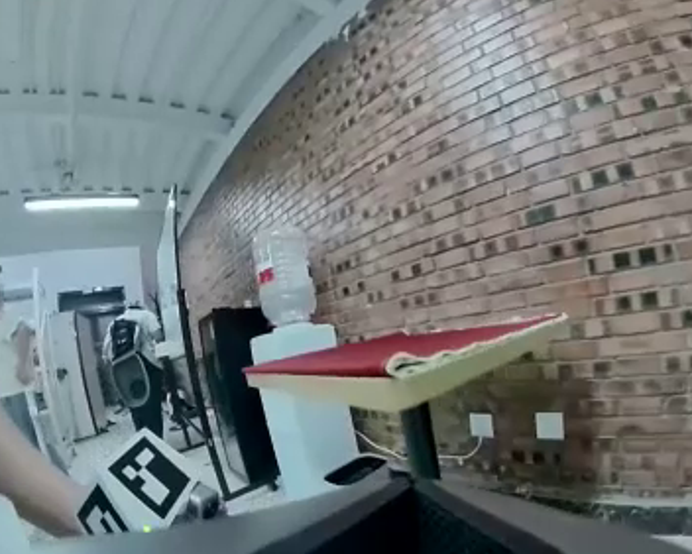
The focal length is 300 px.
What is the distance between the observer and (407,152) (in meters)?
1.140

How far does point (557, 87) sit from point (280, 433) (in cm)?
163.8

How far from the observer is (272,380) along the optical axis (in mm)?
556

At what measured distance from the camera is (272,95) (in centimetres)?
202.5

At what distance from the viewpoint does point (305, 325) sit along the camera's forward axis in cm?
127.4

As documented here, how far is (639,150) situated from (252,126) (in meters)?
2.381

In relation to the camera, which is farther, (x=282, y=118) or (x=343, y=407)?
(x=282, y=118)

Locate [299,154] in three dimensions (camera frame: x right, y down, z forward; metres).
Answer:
(-0.275, -0.702, 1.720)

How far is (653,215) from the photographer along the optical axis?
518mm

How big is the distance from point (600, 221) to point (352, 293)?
1019 mm

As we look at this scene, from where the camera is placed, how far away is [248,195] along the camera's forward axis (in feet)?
7.329

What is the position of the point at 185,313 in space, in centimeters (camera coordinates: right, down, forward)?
(-78.8, 15.4, 142.3)

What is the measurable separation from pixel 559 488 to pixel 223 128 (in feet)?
11.274

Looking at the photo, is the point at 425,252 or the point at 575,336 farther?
the point at 425,252

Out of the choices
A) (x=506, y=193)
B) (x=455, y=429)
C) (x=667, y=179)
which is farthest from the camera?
(x=455, y=429)

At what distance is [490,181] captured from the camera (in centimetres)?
88.3

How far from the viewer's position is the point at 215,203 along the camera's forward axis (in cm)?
286.1

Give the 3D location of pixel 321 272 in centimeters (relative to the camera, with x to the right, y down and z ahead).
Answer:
(-12.6, -2.7, 155.3)

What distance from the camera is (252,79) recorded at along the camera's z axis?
234.8 centimetres

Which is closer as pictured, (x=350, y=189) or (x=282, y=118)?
(x=350, y=189)

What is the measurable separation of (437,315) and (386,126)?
81.9cm

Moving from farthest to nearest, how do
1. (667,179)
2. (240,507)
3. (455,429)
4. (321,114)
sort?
1. (321,114)
2. (240,507)
3. (455,429)
4. (667,179)

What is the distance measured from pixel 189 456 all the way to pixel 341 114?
2.589 metres
